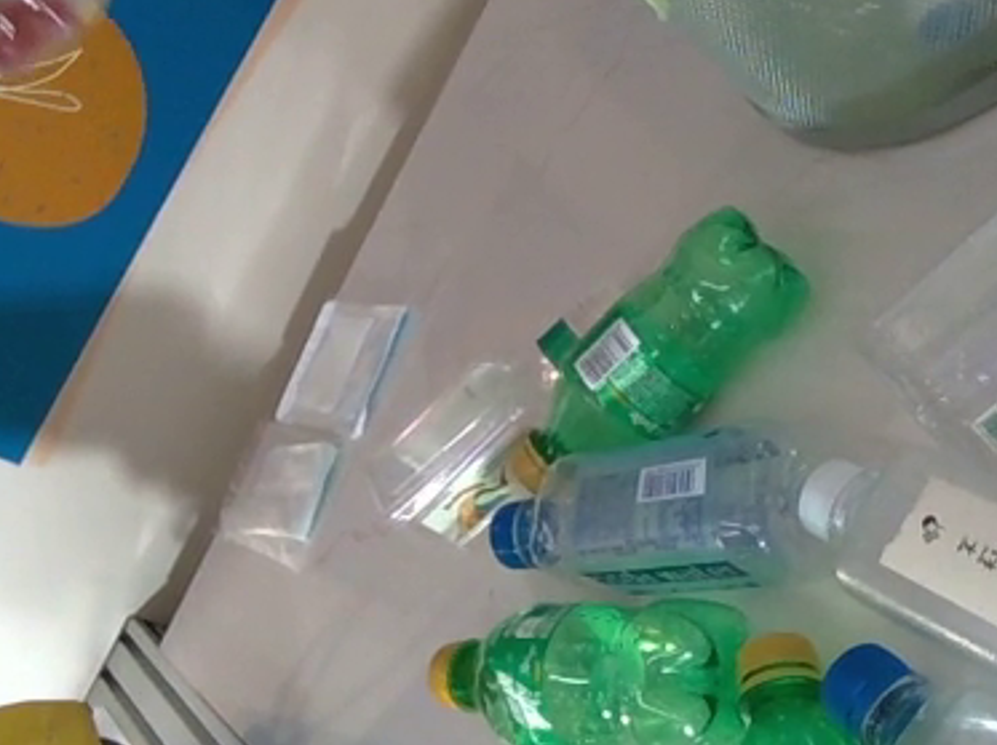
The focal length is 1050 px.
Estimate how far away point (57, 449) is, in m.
0.75
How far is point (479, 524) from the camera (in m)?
0.55
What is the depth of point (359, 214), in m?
0.87
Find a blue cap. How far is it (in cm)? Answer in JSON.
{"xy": [867, 668], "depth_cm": 34.4}
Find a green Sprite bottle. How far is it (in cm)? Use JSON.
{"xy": [653, 361], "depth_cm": 45.9}
